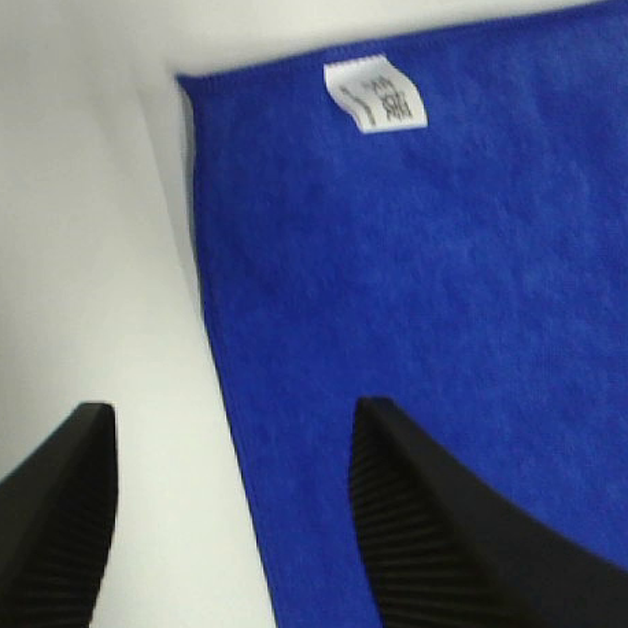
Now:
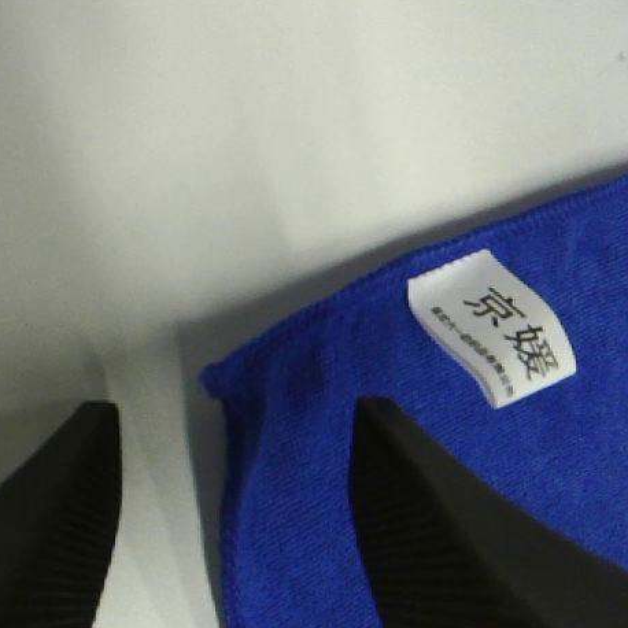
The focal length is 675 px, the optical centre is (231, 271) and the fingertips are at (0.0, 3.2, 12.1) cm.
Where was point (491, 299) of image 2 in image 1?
[377, 80]
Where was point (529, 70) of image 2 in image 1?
out of view
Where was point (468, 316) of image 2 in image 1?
[361, 89]
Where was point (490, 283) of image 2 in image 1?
[381, 73]
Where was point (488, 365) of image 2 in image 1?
[363, 110]
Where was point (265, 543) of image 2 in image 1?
[230, 230]
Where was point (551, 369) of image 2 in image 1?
[406, 118]
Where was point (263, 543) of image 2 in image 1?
[229, 230]
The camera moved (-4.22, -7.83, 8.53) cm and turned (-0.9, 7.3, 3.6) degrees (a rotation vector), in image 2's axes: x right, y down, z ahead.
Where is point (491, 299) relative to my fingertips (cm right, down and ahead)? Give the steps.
Match in image 1: (377, 80)
Lens distortion: small
Corrected for the turn = (377, 80) rotated by (0.9, -7.3, -3.6) degrees = (277, 66)
Parallax in y = 66 - 299 = -233 px
Pixels from centre = 66 - 271 = -205 px
Depth = (focal length * move down - pixels from centre * move ahead) / parallax = (675 * (-7.83) - (-205) * 8.53) / (-233) = (-5285.25 - (-1748.65)) / (-233) = -3536.6 / (-233) = 15.2 cm
Right of the camera = (x - centre x) * depth / focal length = (491 - 231) * 15.2 / 675 = 5.9 cm
Down from the camera = (y - centre y) * depth / focal length = (299 - 271) * 15.2 / 675 = 0.6 cm
From the fingertips = (right, down, depth) - fingertips = (5.9, 0.6, 15.2) - (0.0, 3.2, 12.1) = (5.9, -2.6, 3.1) cm
Is that point where the fingertips would close? no
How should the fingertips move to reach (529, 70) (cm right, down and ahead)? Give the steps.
Match in image 1: out of view, so can't triangulate
Depth by eye ~ 17.0 cm
Right of the camera = (x - centre x) * depth / focal length = (529 - 231) * 17.0 / 675 = 7.5 cm
Down from the camera = (y - centre y) * depth / focal length = (70 - 271) * 17.0 / 675 = -5.1 cm
From the fingertips = (right, down, depth) - fingertips = (7.5, -5.1, 17.0) - (0.0, 3.2, 12.1) = (7.5, -8.3, 4.9) cm
Is that point where the fingertips would close? no
